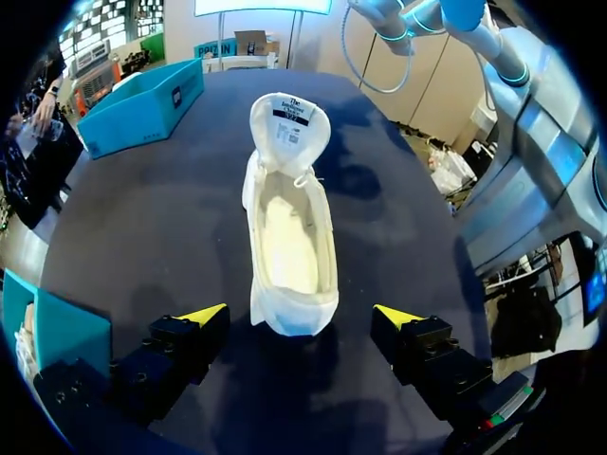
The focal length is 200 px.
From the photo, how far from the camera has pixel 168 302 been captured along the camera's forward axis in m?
0.203

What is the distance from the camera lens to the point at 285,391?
0.173 meters

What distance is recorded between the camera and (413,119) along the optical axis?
6.635ft

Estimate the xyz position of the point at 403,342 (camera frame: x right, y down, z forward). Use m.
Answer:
(0.043, 0.047, 0.068)

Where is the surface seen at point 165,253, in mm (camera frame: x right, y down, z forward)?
(-192, 30, 235)

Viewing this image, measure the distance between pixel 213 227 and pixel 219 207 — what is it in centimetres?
3.6

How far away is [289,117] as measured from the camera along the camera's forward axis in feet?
0.540

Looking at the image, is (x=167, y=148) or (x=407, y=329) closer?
(x=407, y=329)

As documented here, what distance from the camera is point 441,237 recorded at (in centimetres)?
32.2

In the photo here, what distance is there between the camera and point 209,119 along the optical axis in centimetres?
41.7

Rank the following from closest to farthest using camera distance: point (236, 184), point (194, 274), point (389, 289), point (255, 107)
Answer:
point (255, 107) → point (194, 274) → point (389, 289) → point (236, 184)

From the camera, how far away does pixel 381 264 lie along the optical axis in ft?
0.900

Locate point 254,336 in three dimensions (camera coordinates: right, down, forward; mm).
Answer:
(-54, 121, 204)

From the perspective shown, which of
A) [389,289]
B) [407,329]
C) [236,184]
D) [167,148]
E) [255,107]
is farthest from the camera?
[167,148]

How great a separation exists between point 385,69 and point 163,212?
7.862 ft

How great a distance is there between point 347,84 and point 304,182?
0.821 m

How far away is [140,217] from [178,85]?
372mm

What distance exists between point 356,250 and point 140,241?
12.97 inches

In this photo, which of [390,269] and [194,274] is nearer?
[194,274]

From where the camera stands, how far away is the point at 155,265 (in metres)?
0.223

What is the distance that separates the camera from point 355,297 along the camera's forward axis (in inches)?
9.64

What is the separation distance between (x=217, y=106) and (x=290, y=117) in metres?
0.457

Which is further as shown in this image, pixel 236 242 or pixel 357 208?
pixel 357 208
